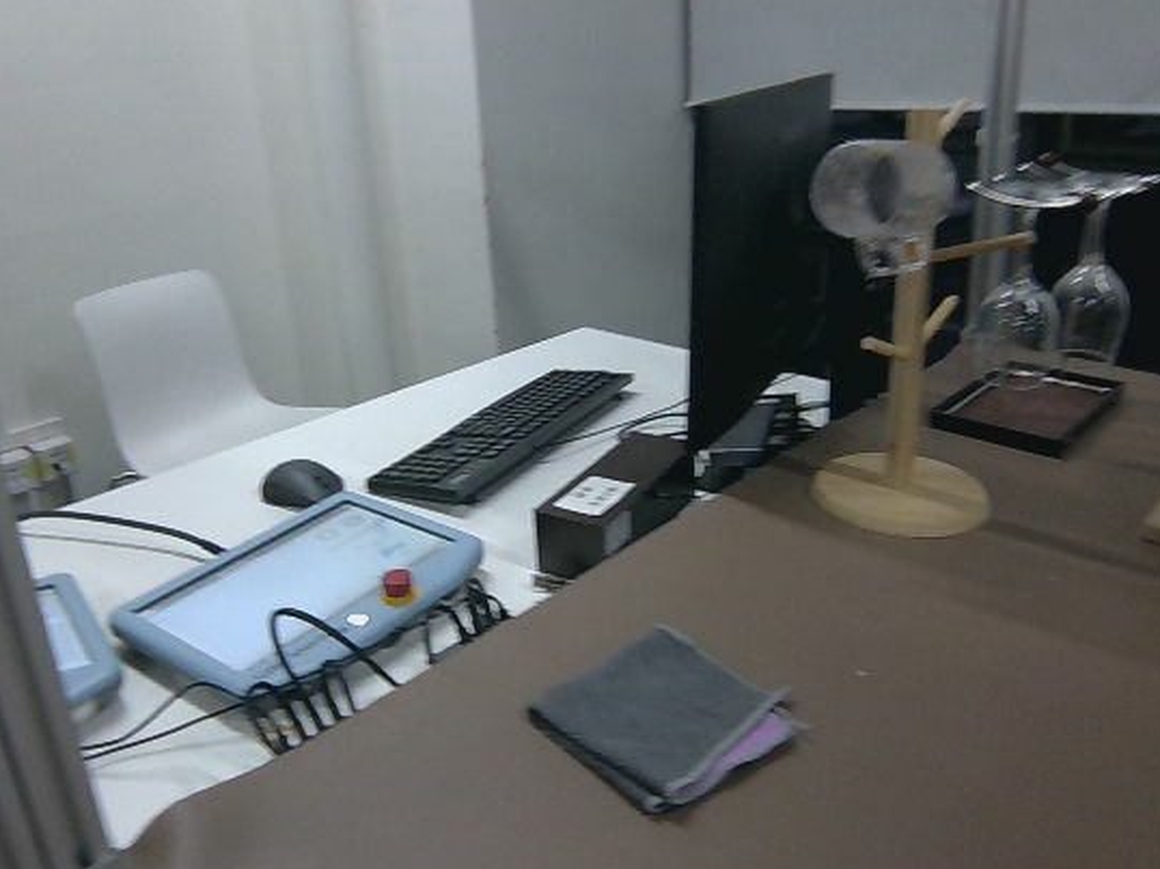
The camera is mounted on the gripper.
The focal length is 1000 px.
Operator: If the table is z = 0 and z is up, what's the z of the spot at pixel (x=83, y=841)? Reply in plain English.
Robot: Measured up from the table, the spot at pixel (x=83, y=841) is at 3.8 cm.
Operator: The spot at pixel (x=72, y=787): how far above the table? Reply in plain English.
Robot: Measured up from the table, the spot at pixel (x=72, y=787) is at 7.0 cm.
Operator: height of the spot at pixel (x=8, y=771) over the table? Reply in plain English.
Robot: Measured up from the table, the spot at pixel (x=8, y=771) is at 9.3 cm.
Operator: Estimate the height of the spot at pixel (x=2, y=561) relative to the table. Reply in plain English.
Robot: The spot at pixel (x=2, y=561) is 19.4 cm above the table.
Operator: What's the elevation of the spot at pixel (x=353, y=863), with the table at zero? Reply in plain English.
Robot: The spot at pixel (x=353, y=863) is 0.0 cm above the table.
